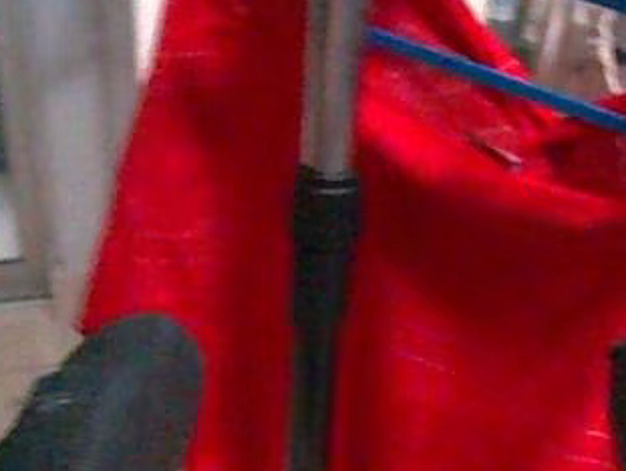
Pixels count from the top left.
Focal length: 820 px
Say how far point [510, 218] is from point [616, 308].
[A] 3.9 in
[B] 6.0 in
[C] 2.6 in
C
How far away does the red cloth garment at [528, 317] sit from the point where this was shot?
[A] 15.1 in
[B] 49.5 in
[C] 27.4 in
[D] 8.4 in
A
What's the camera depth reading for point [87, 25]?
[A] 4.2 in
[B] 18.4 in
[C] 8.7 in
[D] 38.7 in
D
